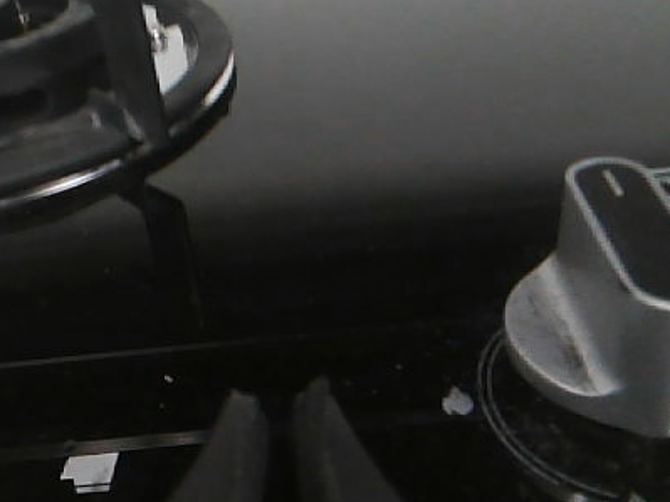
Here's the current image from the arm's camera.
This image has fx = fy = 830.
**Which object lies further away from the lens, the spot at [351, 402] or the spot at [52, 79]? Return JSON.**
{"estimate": "spot at [52, 79]"}

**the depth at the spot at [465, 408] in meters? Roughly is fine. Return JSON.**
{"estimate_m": 0.17}

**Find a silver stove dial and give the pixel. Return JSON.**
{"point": [632, 294]}

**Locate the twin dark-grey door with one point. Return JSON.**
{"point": null}

